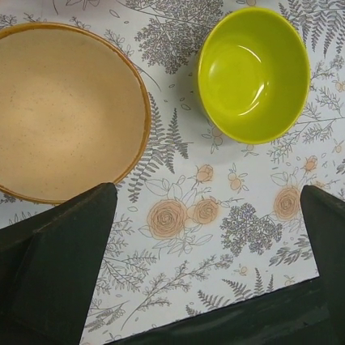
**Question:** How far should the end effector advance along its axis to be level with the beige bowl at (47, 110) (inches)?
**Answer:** 3.7 in.

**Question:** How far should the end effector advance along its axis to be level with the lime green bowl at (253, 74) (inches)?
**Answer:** 7.1 in.

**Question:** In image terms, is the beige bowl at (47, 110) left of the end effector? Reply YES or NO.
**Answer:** YES.

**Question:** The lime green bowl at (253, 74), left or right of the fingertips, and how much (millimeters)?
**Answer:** 43 mm to the right.

